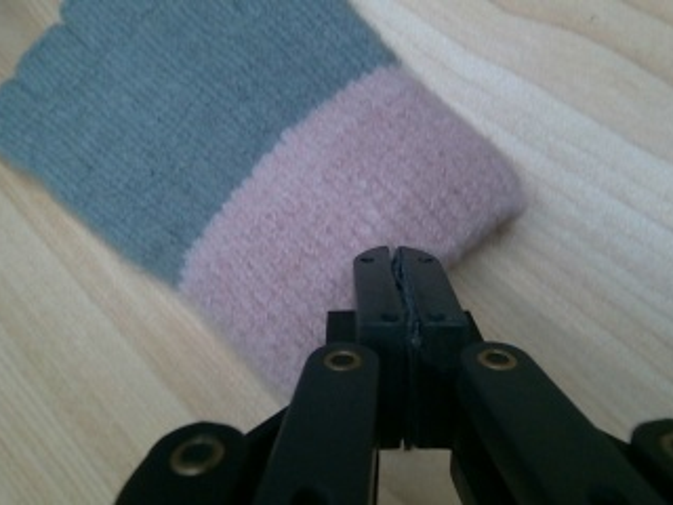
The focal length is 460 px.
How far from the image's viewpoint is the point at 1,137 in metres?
0.157

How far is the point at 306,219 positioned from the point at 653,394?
92mm

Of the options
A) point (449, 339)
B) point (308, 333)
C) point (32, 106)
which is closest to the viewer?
point (449, 339)

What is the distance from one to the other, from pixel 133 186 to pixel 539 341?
124 millimetres

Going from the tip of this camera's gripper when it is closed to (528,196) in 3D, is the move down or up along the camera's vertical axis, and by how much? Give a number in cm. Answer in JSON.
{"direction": "up", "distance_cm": 2.1}

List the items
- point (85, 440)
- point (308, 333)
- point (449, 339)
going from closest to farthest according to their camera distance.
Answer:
point (449, 339) → point (308, 333) → point (85, 440)

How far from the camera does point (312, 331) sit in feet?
0.326

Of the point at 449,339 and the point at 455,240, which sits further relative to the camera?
the point at 455,240

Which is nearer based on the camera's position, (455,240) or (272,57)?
(455,240)

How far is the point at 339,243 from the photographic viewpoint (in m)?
0.103

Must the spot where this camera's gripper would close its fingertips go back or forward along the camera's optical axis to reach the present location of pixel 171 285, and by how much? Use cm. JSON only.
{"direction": "forward", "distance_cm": 2.4}

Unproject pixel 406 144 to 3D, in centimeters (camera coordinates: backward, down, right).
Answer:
(-12.4, -3.0, 1.9)

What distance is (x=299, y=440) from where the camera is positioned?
0.054 m

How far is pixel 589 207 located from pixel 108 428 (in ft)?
0.478

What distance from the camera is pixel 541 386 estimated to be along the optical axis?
6.2cm

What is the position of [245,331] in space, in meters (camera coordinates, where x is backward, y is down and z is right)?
(-0.127, 0.022, -0.025)

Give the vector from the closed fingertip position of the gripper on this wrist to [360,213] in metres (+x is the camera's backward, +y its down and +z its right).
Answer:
(0.010, -0.015, -0.008)

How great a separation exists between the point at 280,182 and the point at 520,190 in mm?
65

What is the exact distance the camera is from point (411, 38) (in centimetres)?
13.4

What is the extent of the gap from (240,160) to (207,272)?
1.34 inches

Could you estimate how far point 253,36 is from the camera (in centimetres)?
14.2

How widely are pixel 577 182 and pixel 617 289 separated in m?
0.029

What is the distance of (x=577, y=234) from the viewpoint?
11.5 cm

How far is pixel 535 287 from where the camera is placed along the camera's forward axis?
0.115 m

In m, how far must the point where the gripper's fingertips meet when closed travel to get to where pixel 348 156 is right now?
0.037

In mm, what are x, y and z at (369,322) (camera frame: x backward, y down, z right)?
(-75, 12, 5)

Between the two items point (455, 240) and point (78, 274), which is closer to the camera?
point (455, 240)
